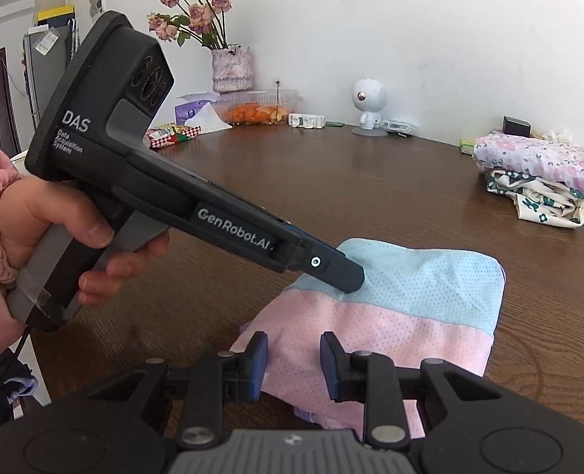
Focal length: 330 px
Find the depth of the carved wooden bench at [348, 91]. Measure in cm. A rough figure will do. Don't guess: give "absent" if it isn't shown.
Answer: absent
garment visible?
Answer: yes
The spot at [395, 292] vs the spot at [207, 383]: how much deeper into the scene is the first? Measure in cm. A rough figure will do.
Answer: 12 cm
